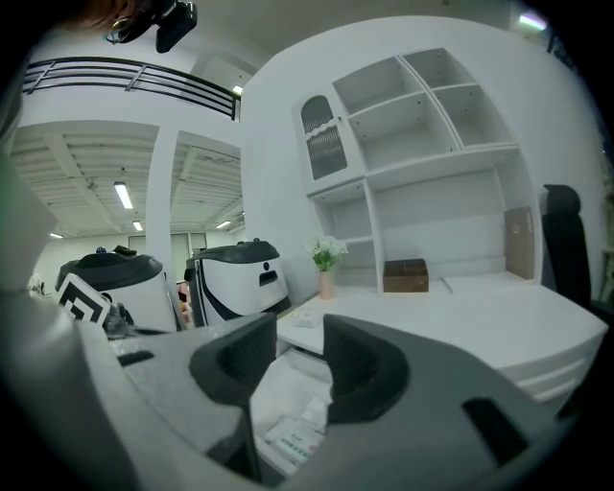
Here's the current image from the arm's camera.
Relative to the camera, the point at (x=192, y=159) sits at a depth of 1530 mm.
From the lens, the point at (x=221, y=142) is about 1331 mm away.
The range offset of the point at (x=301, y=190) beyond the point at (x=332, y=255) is 467 mm.
